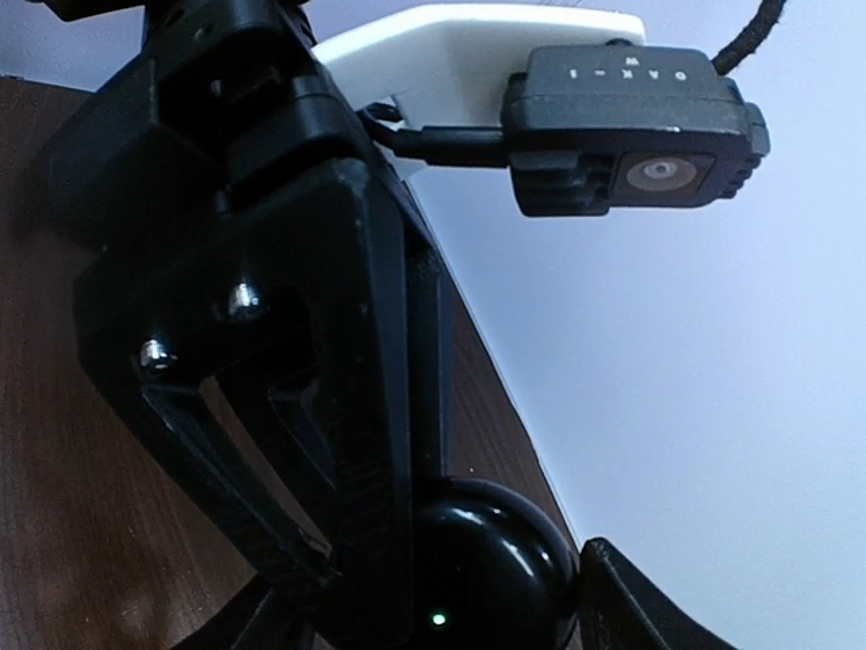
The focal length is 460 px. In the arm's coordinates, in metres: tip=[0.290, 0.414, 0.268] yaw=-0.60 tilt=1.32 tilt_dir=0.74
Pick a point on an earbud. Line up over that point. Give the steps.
Earbud: pixel (494, 565)
Spot straight below the gripper: (447, 567)
Offset right in the image ≈ -0.005 m (measured in the arm's xy plane; from this camera angle, the point appears right of the landing spot)
Offset up in the image ≈ -0.005 m
Image right, in the arm's axes = (cos(yaw), sin(yaw)) = (cos(-0.60), sin(-0.60)) = (0.825, -0.565)
Image up, in the arm's axes = (-sin(yaw), cos(yaw)) = (0.565, 0.825)
Move = offset right × image right + offset up × image up = -0.005 × (0.825, -0.565) + (-0.005) × (0.565, 0.825) = (-0.007, -0.001) m
New position = tip + move = (0.290, 0.414) + (-0.007, -0.001) = (0.283, 0.413) m
Length of the move = √((-0.007)² + (-0.001)²) = 0.007 m
Lined up before moving (within 0.02 m)? 0.007 < 0.02, so yes
